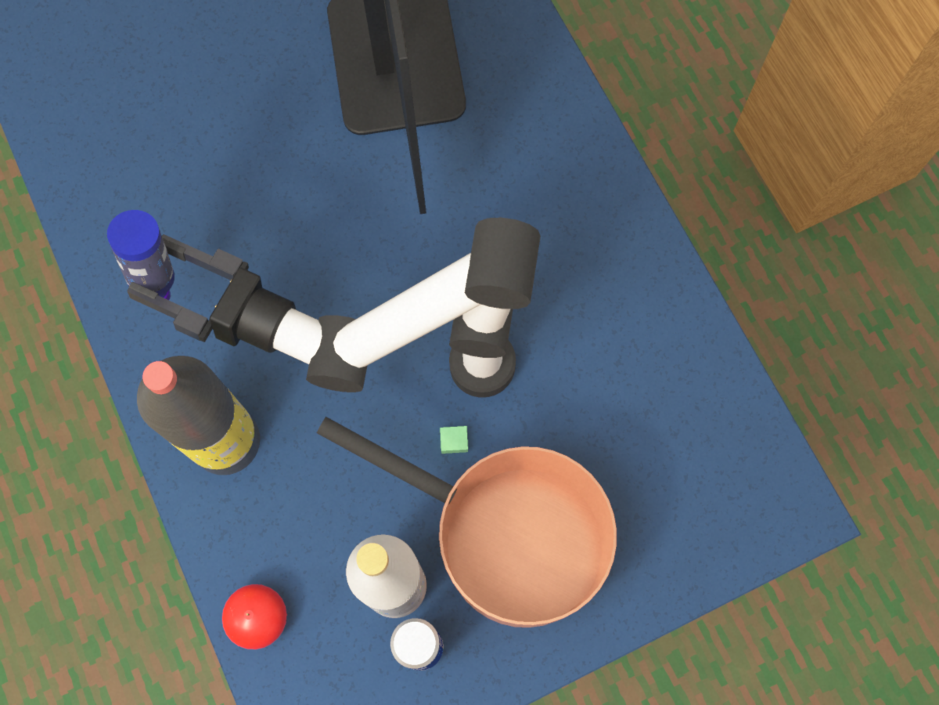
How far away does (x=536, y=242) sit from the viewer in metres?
1.092

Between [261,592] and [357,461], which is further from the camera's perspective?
[357,461]

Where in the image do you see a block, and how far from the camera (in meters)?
[454, 439], 1.418 meters

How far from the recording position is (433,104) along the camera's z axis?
1558 millimetres

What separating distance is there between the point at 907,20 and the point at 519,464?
3.261ft

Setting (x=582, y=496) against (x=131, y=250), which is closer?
(x=131, y=250)

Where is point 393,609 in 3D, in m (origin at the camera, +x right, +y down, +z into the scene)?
(-0.082, 0.278, 1.239)

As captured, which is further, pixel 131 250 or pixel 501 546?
pixel 501 546

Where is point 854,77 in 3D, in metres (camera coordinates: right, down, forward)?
(0.678, -0.483, 2.011)

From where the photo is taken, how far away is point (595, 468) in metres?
1.423

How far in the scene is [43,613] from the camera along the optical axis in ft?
7.553

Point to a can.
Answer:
[416, 645]

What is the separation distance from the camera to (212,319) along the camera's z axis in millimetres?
1237

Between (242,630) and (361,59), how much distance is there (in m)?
0.780

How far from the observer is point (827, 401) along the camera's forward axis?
2.407 metres

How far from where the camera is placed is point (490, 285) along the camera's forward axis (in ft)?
3.482

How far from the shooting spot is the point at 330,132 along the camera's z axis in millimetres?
1558

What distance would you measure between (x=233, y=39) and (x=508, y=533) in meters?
0.787

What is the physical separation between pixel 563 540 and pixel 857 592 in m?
1.148
